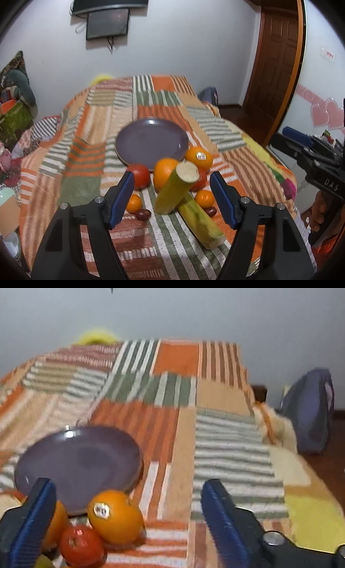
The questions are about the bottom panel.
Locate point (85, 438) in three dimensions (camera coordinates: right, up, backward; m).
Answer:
(-0.144, -0.019, -0.444)

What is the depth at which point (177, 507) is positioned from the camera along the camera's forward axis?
0.331m

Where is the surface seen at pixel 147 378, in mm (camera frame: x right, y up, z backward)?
(-58, 115, -639)

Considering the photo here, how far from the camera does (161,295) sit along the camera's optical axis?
129.5 centimetres

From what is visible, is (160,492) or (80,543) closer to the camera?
(80,543)

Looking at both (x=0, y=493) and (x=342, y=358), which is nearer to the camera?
(x=0, y=493)

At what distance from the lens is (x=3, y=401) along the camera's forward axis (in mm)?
507

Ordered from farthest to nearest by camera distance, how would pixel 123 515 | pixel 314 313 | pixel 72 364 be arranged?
pixel 314 313 → pixel 72 364 → pixel 123 515

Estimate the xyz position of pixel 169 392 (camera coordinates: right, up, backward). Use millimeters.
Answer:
(-5, 79, -605)

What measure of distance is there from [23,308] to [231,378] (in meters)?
1.249

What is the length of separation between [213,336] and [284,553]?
1459 millimetres

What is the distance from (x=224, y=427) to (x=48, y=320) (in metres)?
1.246

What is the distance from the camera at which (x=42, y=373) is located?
0.611 m

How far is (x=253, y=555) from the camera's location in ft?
0.246

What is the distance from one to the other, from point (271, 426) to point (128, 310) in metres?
1.064

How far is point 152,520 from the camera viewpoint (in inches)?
12.41

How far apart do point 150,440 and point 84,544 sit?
0.245 metres

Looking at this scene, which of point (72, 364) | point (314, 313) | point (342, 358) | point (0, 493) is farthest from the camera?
point (342, 358)

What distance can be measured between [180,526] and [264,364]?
1.392m

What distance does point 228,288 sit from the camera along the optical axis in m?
1.287

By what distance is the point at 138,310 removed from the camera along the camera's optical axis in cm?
132.7

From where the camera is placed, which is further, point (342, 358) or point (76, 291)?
point (342, 358)

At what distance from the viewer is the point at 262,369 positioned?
152.6 cm
